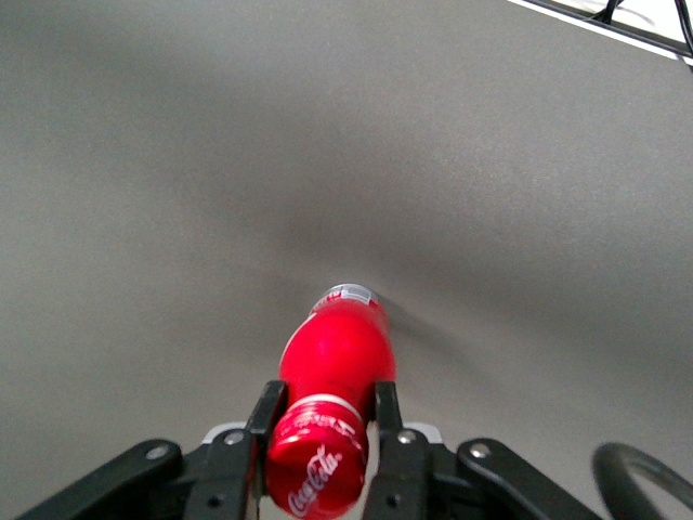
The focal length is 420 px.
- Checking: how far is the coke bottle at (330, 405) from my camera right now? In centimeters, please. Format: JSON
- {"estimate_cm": 12.4}
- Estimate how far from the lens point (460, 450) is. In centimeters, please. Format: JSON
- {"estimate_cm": 10.4}
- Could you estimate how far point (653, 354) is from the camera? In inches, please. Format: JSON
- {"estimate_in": 11.2}
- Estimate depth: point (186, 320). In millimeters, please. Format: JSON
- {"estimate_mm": 291}
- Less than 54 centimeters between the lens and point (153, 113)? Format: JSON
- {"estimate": true}
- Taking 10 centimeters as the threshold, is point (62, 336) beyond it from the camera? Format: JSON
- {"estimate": true}
